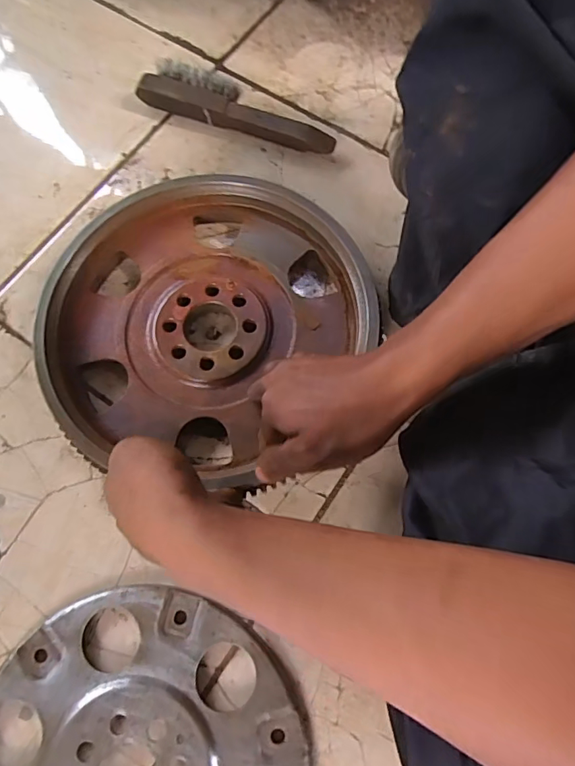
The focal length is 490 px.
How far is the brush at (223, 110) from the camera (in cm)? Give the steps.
Edge pixels: (141, 77), (335, 142)
Actual size parallel to the image plane ≈ 23.5 cm
Size in pixels = √((335 - 141)² + (142 - 77)²) = 205 px
Depth = focal length × actual size / size in pixels = 490 × 23.5 / 205 = 56.2 cm
